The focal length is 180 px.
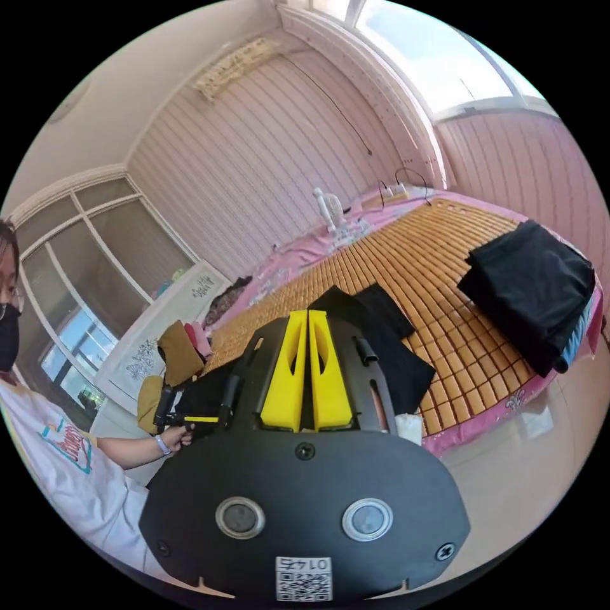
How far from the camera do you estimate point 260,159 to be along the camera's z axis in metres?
1.35

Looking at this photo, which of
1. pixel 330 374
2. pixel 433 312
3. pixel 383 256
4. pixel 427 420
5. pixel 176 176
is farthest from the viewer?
pixel 176 176

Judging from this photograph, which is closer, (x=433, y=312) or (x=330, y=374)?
(x=330, y=374)

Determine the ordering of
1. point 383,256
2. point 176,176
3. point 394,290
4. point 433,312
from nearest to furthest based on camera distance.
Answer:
point 433,312
point 394,290
point 383,256
point 176,176

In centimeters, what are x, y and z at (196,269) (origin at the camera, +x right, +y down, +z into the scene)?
(-130.1, -49.3, 184.1)

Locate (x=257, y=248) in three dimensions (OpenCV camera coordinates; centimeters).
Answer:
(-56.6, -73.6, 195.5)

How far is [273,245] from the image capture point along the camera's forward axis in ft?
6.34

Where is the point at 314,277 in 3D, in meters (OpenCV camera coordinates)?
(0.039, -0.154, 0.811)

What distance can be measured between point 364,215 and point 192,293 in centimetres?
178.3

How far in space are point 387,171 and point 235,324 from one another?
6.496 ft

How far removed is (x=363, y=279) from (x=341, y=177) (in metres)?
1.50

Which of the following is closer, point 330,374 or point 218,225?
point 330,374

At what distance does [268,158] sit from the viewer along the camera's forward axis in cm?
134.7

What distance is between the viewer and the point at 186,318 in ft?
4.99

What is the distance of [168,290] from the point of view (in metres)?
1.48

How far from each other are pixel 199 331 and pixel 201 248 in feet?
4.63

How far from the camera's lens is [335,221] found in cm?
115.6

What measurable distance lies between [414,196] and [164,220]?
260.3cm

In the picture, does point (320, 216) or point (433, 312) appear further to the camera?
point (320, 216)

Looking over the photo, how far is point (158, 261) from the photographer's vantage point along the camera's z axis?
163.2cm

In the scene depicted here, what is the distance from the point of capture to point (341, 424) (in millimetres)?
56

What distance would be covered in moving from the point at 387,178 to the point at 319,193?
3.254ft

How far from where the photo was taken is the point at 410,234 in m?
0.58
